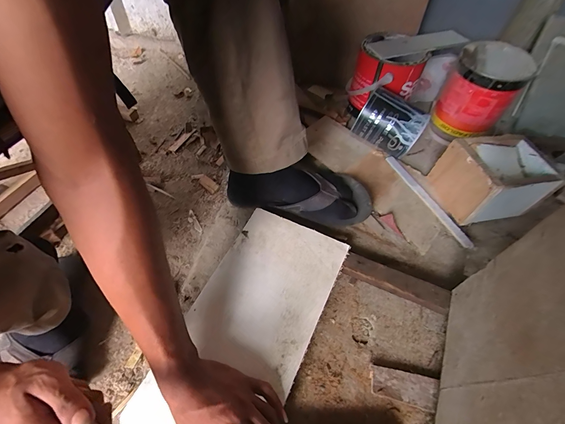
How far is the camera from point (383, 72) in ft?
2.031

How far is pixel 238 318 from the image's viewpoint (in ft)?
1.312

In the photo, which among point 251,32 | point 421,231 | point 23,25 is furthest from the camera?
point 421,231

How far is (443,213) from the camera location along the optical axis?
1.785ft

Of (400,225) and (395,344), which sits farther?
(400,225)

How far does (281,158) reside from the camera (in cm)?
43.1

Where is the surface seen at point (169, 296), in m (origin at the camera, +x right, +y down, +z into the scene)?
(-0.120, 0.090, 0.302)

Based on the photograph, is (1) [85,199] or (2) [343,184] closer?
(1) [85,199]

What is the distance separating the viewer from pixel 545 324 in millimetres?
226

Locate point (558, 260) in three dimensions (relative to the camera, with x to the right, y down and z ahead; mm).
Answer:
(235, 41, 241)

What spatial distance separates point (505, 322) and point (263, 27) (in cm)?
39.9

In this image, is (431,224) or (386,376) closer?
(386,376)

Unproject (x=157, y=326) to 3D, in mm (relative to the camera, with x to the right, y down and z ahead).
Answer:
(-126, 115, 286)

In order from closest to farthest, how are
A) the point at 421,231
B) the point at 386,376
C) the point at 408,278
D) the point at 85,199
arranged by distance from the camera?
the point at 85,199 < the point at 386,376 < the point at 408,278 < the point at 421,231

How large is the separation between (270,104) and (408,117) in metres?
0.328

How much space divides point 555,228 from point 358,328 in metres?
0.272

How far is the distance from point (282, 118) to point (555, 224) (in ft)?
1.039

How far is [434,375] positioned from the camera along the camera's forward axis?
1.282 ft

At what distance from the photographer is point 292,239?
474 mm

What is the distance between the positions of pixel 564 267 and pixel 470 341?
14.7cm

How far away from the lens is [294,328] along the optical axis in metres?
0.394

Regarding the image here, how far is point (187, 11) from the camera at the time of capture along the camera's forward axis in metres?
0.305

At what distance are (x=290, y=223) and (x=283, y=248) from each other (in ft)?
0.158
